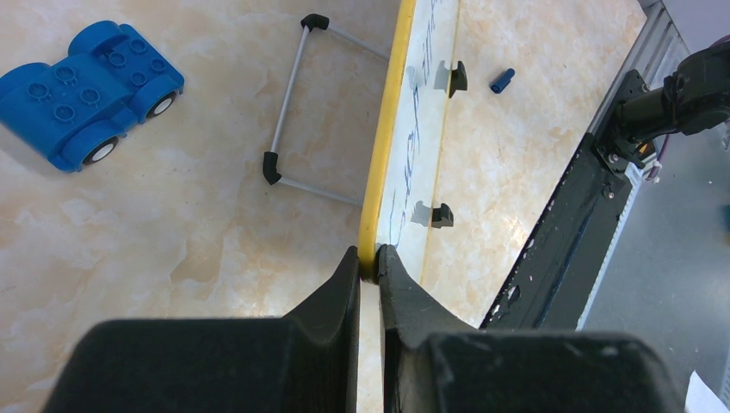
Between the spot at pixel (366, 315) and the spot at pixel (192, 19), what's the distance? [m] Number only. 0.273
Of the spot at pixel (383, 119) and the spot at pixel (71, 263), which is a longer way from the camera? spot at pixel (71, 263)
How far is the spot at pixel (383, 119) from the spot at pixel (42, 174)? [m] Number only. 0.226
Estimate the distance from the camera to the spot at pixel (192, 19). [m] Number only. 0.281
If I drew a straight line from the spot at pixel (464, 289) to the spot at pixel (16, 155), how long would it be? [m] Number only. 0.363
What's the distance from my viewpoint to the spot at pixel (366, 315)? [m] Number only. 0.319
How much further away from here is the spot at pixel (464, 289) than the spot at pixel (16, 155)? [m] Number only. 0.154
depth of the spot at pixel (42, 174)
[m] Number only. 0.227
